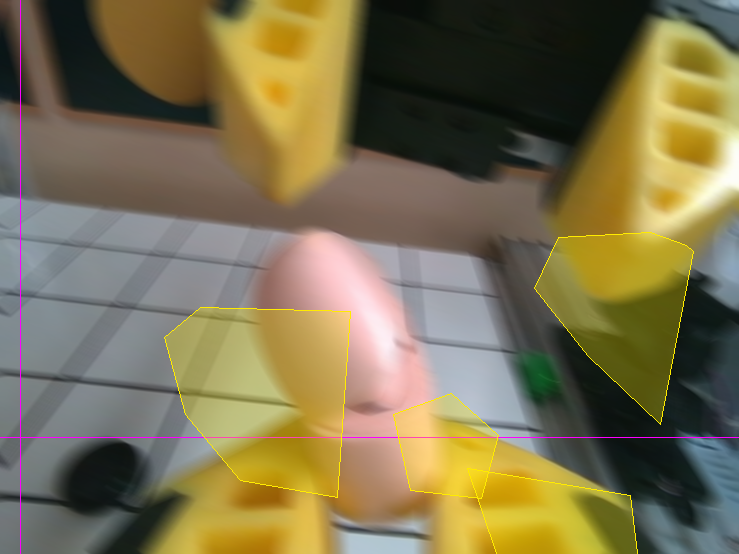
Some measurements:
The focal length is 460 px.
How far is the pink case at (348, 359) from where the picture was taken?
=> 61 mm
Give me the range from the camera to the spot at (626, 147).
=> 91 mm
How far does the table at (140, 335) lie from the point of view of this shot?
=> 429 mm
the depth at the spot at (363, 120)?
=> 155 mm
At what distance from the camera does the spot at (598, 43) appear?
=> 123 mm
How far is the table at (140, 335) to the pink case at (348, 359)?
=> 426 mm
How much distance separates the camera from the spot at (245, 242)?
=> 588 mm
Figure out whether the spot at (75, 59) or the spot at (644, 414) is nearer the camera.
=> the spot at (644, 414)
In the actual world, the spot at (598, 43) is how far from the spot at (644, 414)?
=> 376 mm
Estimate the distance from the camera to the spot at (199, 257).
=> 547 mm
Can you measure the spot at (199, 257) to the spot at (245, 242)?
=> 64 mm
